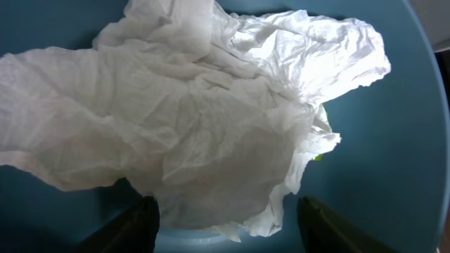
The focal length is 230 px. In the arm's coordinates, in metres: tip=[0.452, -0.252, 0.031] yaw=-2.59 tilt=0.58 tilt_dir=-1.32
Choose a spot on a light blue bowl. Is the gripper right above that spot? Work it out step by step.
Light blue bowl: at (378, 179)
Where the gripper would land: (224, 207)
Error right in the picture: about 0.078 m
Error up in the picture: about 0.009 m
Picture right, in the arm's axes = (cos(yaw), sin(yaw)) = (cos(-2.59), sin(-2.59)) = (-0.852, -0.524)
Picture up, in the arm's axes = (-sin(yaw), cos(yaw)) = (0.524, -0.852)
Move = error right * picture right + error up * picture up = 0.078 * (-0.852, -0.524) + 0.009 * (0.524, -0.852) = (-0.062, -0.049) m
New position = tip + move = (0.452, -0.252) + (-0.062, -0.049) = (0.390, -0.301) m
Length of the move = sqrt((-0.062)^2 + (-0.049)^2) = 0.079 m
Lined up (within 0.02 m)? 0.079 >= 0.02, so no
